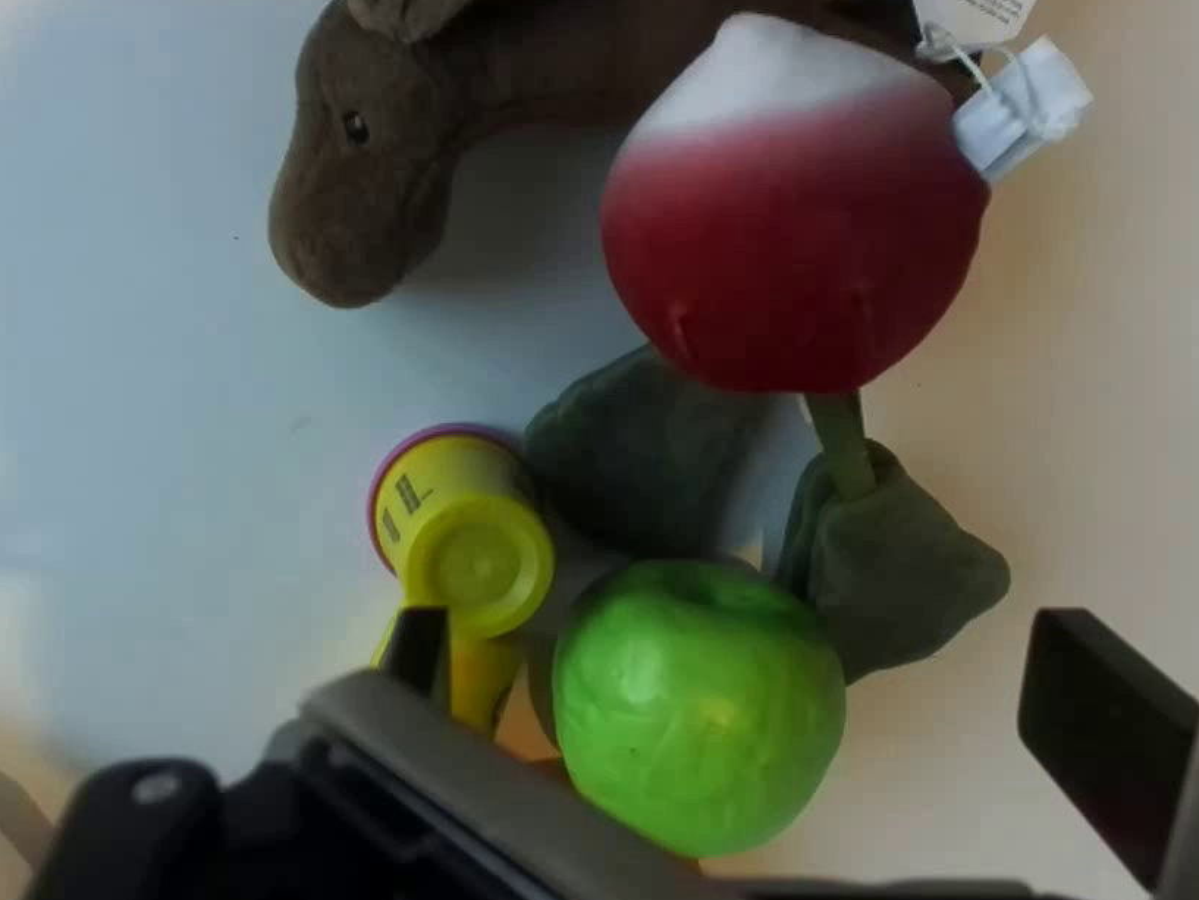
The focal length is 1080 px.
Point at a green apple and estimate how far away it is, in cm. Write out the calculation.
Position in the image: (697, 708)
Edges: (572, 618), (820, 783)
Apparent size = √((820 − 572)² + (783 − 618)²) = 298 px
True size ≈ 7.3 cm
Depth = focal length × true size / apparent size = 1080 × 7.3 / 298 = 26.5 cm
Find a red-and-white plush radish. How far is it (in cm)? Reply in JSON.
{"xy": [791, 238], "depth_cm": 23.5}
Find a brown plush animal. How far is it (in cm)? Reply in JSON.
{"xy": [366, 179], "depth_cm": 24.0}
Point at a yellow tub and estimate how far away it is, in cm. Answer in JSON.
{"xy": [446, 504], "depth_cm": 25.8}
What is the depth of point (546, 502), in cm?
31.4
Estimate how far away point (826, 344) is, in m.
0.25
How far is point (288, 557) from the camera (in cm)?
30.9
